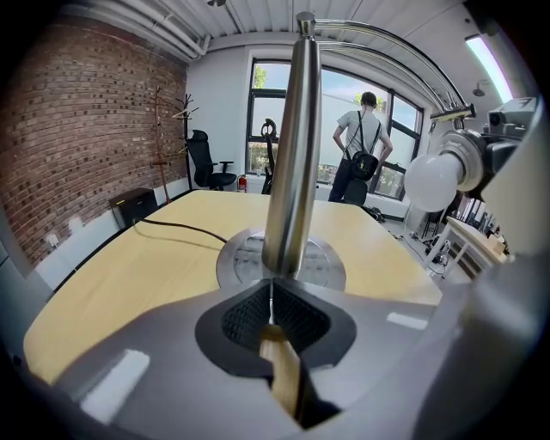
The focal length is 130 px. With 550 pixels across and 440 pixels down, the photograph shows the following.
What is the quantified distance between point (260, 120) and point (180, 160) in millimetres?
1614

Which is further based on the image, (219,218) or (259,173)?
(259,173)

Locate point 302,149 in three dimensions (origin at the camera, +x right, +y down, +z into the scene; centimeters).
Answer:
(2.2, -5.1, 8.8)

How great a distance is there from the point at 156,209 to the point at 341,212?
1.70 m

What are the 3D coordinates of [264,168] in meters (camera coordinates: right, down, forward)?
(-0.157, -0.961, 2.422)

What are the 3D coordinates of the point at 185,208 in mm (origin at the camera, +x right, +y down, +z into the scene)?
(-237, -24, 314)

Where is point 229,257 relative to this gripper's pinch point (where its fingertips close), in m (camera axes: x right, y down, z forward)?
(-0.056, -0.008, 0.030)

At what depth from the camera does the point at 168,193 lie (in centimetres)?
182.3

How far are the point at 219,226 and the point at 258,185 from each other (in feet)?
6.83

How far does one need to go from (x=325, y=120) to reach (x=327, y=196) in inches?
53.48

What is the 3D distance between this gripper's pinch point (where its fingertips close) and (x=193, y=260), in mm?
130

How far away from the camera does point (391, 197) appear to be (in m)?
2.31

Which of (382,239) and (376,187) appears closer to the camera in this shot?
(382,239)

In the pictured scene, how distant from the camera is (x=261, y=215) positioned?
1.024ft

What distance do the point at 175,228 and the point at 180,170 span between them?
2505 mm

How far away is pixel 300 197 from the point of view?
10.0 cm

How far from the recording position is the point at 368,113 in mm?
954

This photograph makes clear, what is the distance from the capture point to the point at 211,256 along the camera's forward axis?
175 millimetres

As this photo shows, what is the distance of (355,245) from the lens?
0.22 meters

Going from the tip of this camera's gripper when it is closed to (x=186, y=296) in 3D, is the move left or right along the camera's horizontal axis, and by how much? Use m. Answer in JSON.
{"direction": "left", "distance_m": 0.103}

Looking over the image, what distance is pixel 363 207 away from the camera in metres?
1.87

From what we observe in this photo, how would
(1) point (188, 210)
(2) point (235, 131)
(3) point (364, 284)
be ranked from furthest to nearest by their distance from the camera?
(2) point (235, 131), (1) point (188, 210), (3) point (364, 284)

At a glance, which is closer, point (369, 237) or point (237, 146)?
point (369, 237)

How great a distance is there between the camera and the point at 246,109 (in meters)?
1.81

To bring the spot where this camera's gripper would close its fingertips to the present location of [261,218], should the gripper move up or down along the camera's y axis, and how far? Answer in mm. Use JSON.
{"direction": "up", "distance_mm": 50}

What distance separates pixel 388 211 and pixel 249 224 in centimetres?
309.3

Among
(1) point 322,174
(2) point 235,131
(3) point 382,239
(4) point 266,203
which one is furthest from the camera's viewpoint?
(1) point 322,174
